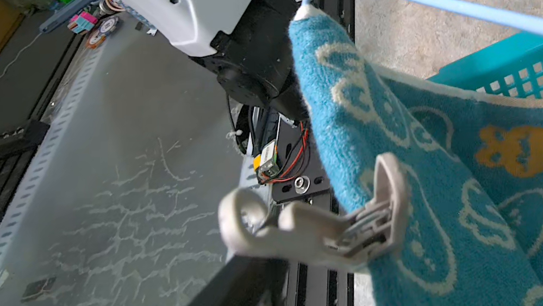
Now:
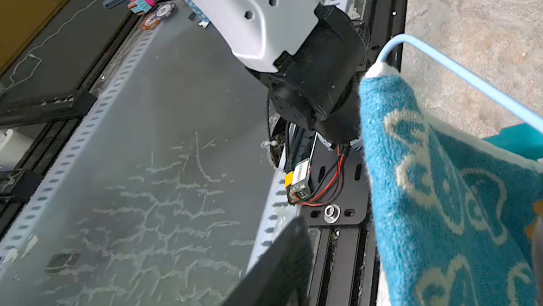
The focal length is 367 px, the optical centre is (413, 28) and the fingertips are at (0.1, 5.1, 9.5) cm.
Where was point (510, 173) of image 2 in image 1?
[451, 105]
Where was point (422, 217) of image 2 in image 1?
[361, 129]
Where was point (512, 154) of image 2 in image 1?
[451, 87]
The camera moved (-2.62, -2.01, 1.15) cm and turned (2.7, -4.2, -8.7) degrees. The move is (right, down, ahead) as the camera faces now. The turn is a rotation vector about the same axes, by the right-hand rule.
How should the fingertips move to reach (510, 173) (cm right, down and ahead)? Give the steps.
Same point in image 1: (451, 105)
Lens distortion: small
Without the rotation = (451, 105) rotated by (-2.7, 4.2, 8.7) degrees = (465, 131)
Disparity in x = 465 − 510 = -45 px
Pixels from centre = 465 − 413 = 52 px
Depth = (focal length × move right − pixels from centre × move ahead) ÷ disparity = (367 × (-2.62) − 52 × 1.15) ÷ (-45) = (-961.54 − 59.8) ÷ (-45) = -1021.34 ÷ (-45) = 22.7 cm
Right of the camera ≈ 6.0 cm
Down from the camera ≈ 8.3 cm
From the fingertips = (right, down, depth) − fingertips = (6.0, 8.3, 22.7) − (0.1, 5.1, 9.5) = (5.9, 3.2, 13.2) cm
Would closing now pinch that exact spot? no
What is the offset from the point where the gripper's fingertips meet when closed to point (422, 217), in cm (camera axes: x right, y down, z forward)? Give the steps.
Same point in image 1: (361, 129)
Lens distortion: small
Without the rotation = (361, 129) rotated by (-2.7, 4.2, 8.7) degrees = (372, 140)
Disparity in y = 140 − 217 = -77 px
Pixels from centre = 140 − 28 = 112 px
Depth = (focal length × move down − pixels from centre × move ahead) ÷ disparity = (367 × (-2.01) − 112 × 1.15) ÷ (-77) = (-737.67 − 128.8) ÷ (-77) = -866.47 ÷ (-77) = 11.3 cm
Right of the camera ≈ 0.3 cm
Down from the camera ≈ 5.4 cm
From the fingertips = (right, down, depth) − fingertips = (0.3, 5.4, 11.3) − (0.1, 5.1, 9.5) = (0.2, 0.3, 1.8) cm
Would closing now pinch that exact spot? maybe
